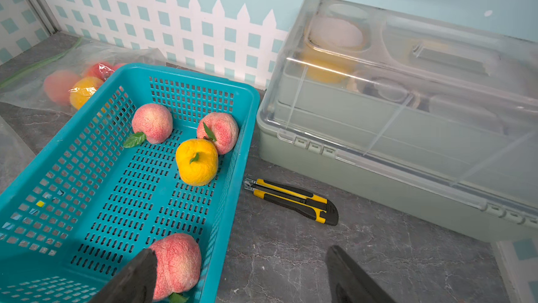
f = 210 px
Relative to the hand, does the peaches fall on the left or right? left
so is the blue basket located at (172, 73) left of the tool tip or what
True or false? true
Compute the distance along the gripper's forward axis from the finger tips to the peaches. 11.2 in
How far past the fingertips, in the pointing direction, is the blue basket? 13.3 in
Looking at the wrist feed, should the fingers be moved up or down to point at the blue basket? up
